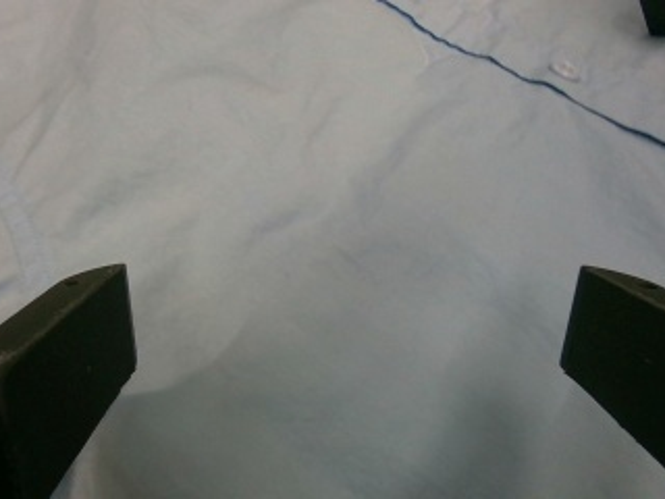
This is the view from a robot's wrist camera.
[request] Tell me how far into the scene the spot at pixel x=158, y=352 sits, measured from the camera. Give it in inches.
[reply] About 4.5 in from the camera.
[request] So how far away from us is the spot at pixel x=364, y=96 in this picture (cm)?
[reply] Maybe 16.7 cm.
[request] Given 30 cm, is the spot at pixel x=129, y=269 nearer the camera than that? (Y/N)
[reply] Y
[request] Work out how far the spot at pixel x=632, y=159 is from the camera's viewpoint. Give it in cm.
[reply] Somewhere near 16.0 cm.
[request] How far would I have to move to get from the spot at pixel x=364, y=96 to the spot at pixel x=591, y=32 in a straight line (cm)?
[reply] They're about 10.7 cm apart.
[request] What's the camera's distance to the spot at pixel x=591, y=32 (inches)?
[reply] The camera is 7.7 in from the spot at pixel x=591, y=32.
